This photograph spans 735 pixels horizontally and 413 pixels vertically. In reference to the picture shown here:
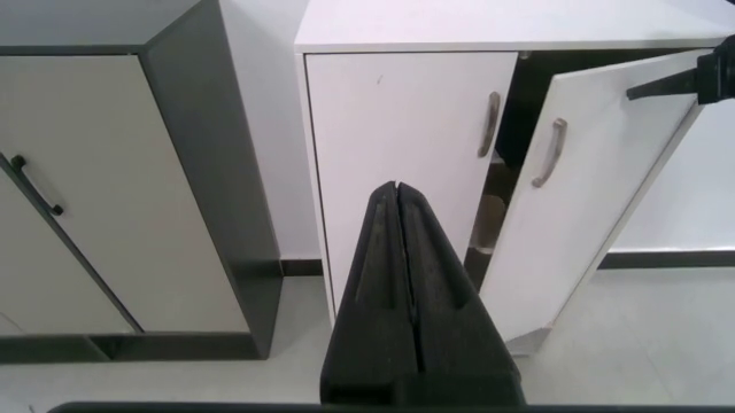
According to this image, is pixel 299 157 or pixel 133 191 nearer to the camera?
pixel 133 191

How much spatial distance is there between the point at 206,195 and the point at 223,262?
0.455 ft

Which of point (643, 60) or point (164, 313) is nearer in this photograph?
point (643, 60)

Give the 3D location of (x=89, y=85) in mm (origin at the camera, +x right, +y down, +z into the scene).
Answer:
(-320, -148, 446)

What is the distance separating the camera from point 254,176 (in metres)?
0.83

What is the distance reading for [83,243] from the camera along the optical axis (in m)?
0.64

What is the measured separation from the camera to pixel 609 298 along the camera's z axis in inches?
41.17

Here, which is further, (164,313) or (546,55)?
(164,313)

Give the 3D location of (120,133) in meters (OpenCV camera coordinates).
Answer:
(-0.310, -0.100, 0.488)

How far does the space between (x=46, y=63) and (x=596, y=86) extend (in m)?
0.61

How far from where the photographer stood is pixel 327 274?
686mm

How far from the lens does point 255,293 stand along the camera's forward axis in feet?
2.75

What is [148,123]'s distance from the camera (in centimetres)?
47.7

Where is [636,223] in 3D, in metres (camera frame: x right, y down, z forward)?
(0.748, 0.030, 1.042)

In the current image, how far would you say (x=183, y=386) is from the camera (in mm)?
898

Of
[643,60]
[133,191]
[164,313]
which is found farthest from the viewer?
[164,313]

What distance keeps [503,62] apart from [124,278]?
71.1 centimetres

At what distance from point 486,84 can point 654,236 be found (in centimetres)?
96.0

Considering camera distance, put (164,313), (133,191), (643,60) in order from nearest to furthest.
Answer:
(643,60) < (133,191) < (164,313)

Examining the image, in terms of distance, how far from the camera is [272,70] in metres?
0.71

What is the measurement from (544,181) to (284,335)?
0.74 m

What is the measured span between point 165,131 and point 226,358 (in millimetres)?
643

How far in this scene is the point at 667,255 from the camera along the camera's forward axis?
1122 mm
